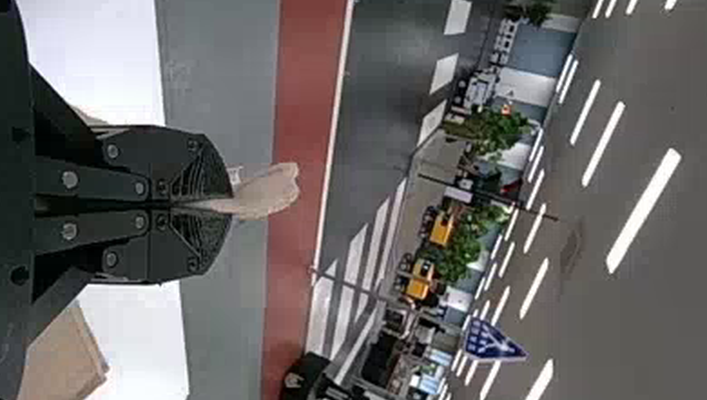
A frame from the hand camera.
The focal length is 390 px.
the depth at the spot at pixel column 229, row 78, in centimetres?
194.2 centimetres.
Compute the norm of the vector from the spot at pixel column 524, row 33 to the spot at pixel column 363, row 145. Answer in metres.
11.362 metres.
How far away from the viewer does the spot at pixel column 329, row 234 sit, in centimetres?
401.4 centimetres.
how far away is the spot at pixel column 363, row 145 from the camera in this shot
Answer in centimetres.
416.8 centimetres.
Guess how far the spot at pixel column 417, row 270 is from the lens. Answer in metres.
8.221 metres.
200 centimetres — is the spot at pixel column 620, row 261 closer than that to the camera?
Nope.
